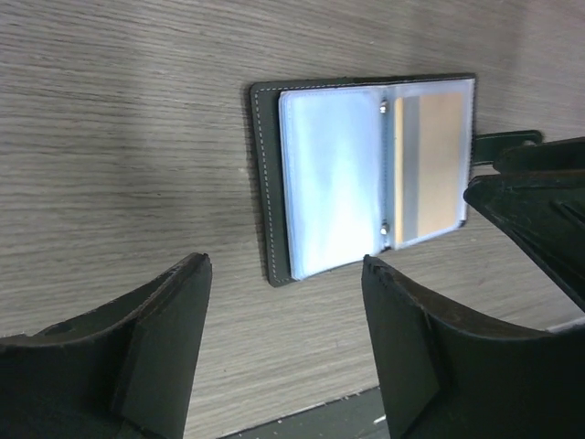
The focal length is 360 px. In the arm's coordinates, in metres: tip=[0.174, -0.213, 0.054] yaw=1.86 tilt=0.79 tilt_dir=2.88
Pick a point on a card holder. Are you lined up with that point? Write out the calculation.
Card holder: at (364, 157)
Spot straight below the gripper: (248, 241)
Error right in the picture: about 0.065 m
Error up in the picture: about 0.042 m
Picture right, in the arm's axes = (cos(yaw), sin(yaw)) = (cos(1.86), sin(1.86)) = (-0.285, 0.958)
Picture up, in the arm's axes = (-sin(yaw), cos(yaw)) = (-0.958, -0.285)
Move = error right * picture right + error up * picture up = 0.065 * (-0.285, 0.958) + 0.042 * (-0.958, -0.285) = (-0.059, 0.050) m
Target = tip + move = (0.174, -0.213) + (-0.059, 0.050) = (0.115, -0.163) m
Distance to move = sqrt((-0.059)^2 + 0.050^2) = 0.077 m
Lined up (within 0.02 m)? 0.077 >= 0.02, so no
